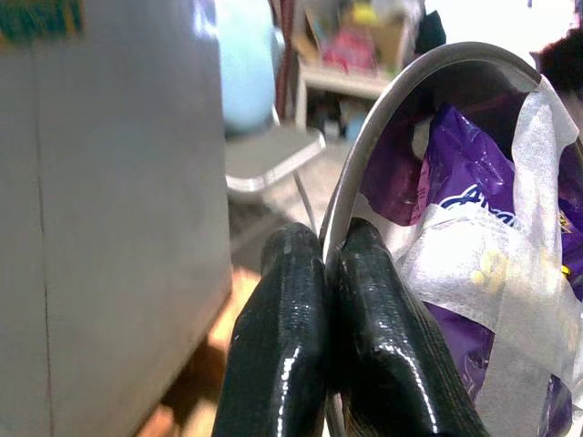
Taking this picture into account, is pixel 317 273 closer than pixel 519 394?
Yes

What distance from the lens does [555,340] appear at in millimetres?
117

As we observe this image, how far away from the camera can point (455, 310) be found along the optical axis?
0.096 m

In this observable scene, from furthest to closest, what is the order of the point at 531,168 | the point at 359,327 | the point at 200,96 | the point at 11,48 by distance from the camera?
the point at 200,96 → the point at 11,48 → the point at 531,168 → the point at 359,327

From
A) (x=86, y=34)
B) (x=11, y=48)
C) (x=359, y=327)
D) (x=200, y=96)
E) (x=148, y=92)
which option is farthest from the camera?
(x=200, y=96)

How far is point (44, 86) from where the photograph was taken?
28.9 centimetres

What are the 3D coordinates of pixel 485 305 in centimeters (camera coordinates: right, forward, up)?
(5.5, 10.2, -2.6)

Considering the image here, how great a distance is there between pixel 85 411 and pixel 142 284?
166mm

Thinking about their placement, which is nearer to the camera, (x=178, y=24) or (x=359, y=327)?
(x=359, y=327)

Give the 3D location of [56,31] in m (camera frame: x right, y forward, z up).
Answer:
(-0.182, 0.284, 0.143)

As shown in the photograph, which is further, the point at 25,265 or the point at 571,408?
the point at 25,265

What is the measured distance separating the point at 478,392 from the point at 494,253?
0.040 metres

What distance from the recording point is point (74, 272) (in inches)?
14.68

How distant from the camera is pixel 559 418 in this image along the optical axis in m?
0.120

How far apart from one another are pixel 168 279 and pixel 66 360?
172 millimetres

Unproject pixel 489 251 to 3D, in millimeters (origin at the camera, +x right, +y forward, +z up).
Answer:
(59, 108, -11)

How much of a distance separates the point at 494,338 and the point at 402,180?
55 mm

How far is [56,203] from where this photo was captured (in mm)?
330

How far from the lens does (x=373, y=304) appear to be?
0.063 meters

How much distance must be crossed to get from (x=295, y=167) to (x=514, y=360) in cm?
83.0

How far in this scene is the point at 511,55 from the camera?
0.440 feet

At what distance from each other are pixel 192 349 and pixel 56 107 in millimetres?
526

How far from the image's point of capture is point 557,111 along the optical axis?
0.459ft
